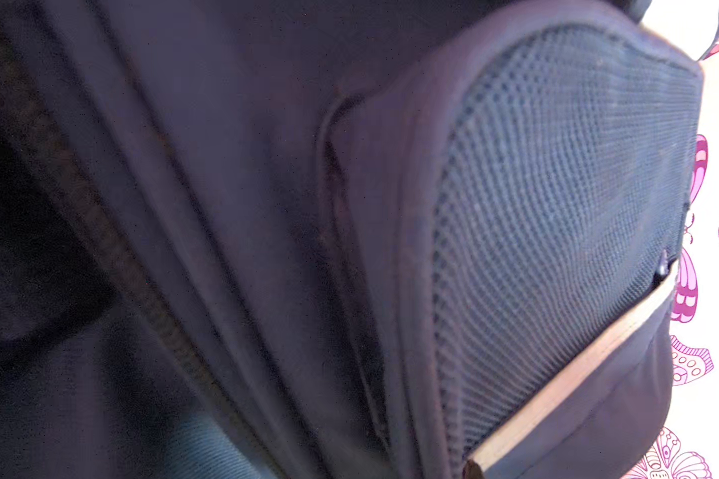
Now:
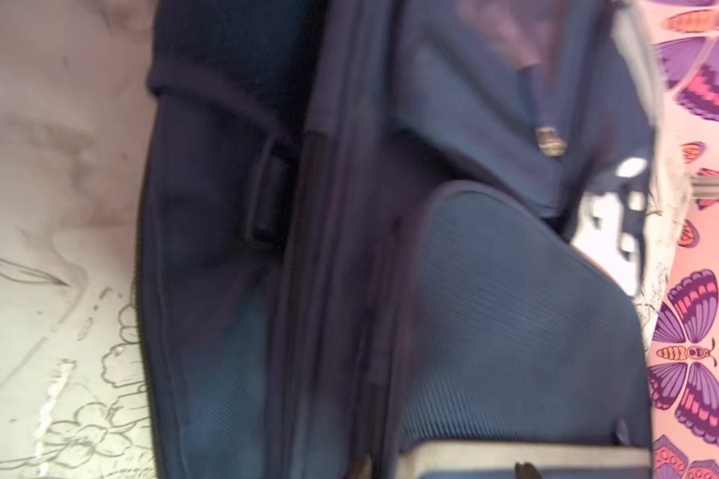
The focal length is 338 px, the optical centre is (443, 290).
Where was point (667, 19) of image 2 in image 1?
out of view
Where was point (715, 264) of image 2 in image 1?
[710, 128]
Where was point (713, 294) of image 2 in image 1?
[702, 164]
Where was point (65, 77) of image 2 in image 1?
out of view
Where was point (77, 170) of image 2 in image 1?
out of view
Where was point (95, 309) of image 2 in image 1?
out of view
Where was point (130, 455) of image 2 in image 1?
out of view
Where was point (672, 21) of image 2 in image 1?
out of view
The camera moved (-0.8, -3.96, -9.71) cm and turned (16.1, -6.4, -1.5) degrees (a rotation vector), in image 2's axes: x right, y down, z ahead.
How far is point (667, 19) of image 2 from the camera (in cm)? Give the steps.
Same point in image 1: out of view, so can't triangulate
Depth by eye: about 45.0 cm
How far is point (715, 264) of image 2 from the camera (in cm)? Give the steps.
Same point in image 1: (710, 128)
Lens distortion: small, but non-square pixels can throw off triangulation
Depth by eye: about 71.7 cm
